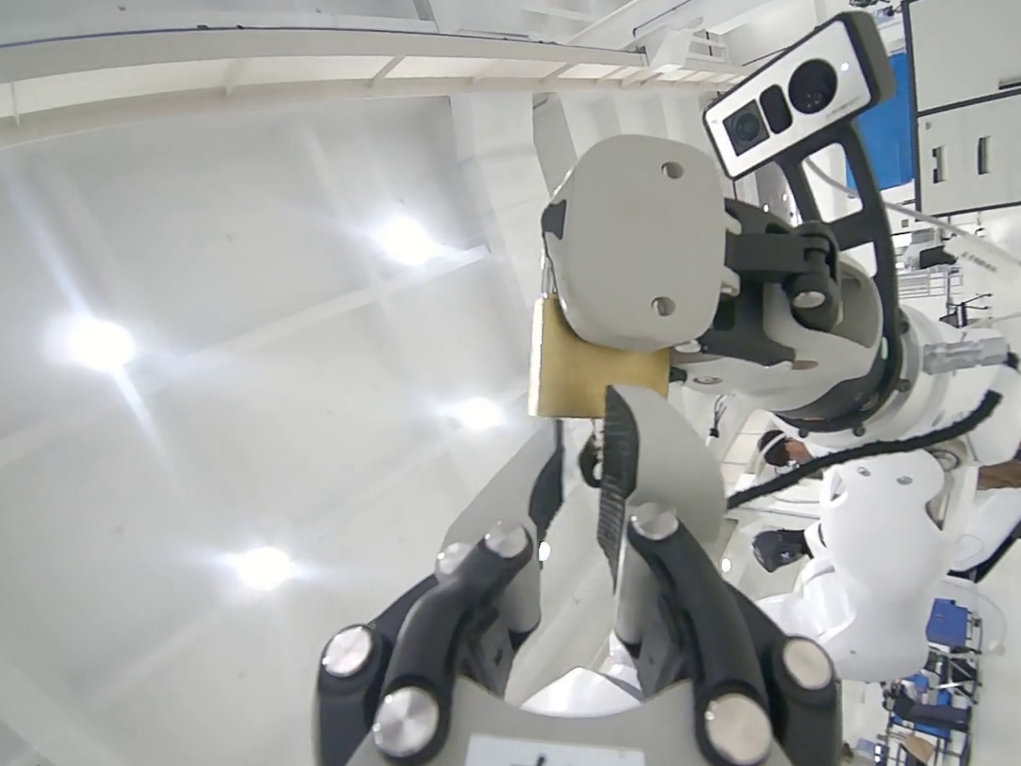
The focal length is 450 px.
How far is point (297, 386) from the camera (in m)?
3.001
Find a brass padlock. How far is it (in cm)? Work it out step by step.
Position in the image: (572, 370)
Opposite edges: (532, 354), (668, 362)
Apparent size = √((668 − 532)² + (362 − 354)²) = 136 px
Actual size ≈ 3.9 cm
Depth = focal length × actual size ÷ apparent size = 450 × 3.9 ÷ 136 = 12.9 cm
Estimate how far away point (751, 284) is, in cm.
12.8
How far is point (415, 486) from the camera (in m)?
3.724
